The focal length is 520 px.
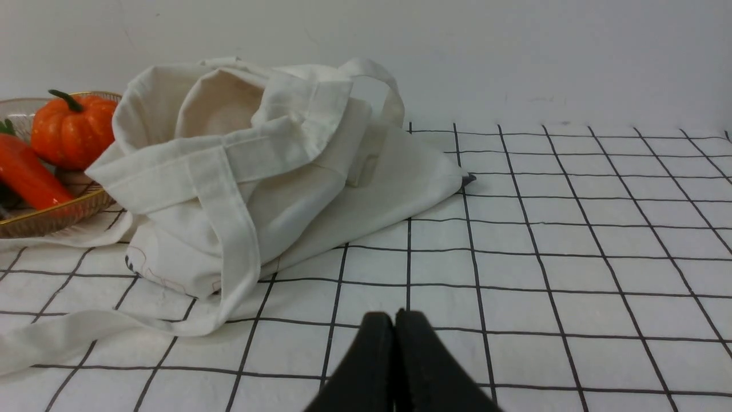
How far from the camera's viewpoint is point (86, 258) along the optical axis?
1.269ft

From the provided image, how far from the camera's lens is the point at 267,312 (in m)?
0.348

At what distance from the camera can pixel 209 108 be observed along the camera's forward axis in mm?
442

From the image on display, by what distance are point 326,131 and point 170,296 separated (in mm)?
159

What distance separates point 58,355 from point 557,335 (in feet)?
1.016

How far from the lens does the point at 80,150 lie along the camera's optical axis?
18.22 inches

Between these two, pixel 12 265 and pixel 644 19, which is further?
pixel 644 19

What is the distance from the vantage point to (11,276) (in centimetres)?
36.6

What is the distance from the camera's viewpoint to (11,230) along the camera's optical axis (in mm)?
375

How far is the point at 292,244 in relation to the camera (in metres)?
0.390

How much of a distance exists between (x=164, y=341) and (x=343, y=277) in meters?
0.127

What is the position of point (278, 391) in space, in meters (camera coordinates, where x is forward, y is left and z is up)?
(0.297, 0.050, -0.103)

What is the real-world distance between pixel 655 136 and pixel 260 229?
476 millimetres

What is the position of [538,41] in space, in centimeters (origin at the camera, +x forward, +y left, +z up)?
(55.9, -18.6, 18.2)

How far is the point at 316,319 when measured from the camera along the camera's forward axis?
34.4 centimetres

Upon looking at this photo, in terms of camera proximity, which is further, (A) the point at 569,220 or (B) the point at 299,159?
(A) the point at 569,220

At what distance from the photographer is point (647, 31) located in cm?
54.7

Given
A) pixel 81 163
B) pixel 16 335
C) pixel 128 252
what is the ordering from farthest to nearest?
pixel 81 163, pixel 128 252, pixel 16 335

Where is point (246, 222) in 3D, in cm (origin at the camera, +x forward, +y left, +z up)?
(32.8, 7.5, -0.7)

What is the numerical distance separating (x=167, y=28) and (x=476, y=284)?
428 millimetres

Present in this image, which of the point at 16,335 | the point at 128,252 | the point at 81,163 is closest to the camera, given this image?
the point at 16,335

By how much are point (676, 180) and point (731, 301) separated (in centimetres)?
17.7
